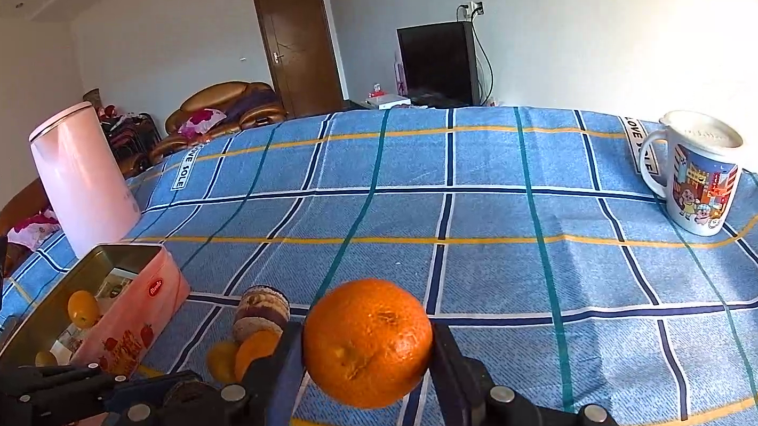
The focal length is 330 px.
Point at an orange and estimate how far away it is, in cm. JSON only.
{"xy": [367, 334], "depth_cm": 9.9}
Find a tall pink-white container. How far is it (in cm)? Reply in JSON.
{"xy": [92, 202], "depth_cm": 34.4}
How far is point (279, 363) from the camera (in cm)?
9.1
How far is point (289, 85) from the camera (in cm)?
391.1
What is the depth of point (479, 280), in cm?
21.0
